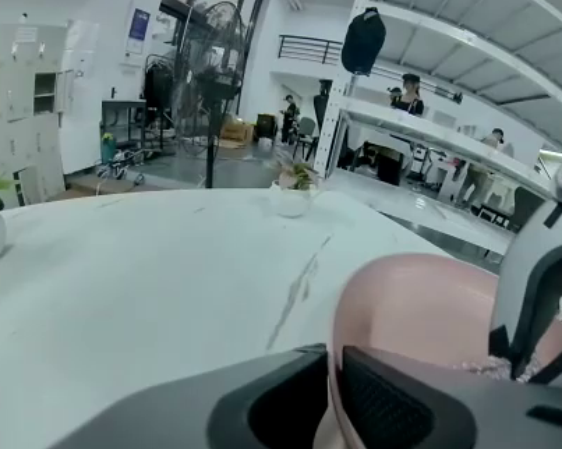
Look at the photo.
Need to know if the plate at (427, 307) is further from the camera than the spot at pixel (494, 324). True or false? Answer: true
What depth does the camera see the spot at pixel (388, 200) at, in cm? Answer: 90.7 centimetres
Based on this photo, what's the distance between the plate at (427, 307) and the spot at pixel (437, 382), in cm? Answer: 14.1 centimetres
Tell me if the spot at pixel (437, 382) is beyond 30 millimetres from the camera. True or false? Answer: true
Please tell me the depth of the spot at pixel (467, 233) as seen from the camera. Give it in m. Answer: 0.718 metres
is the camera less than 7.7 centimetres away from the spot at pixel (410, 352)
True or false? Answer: false
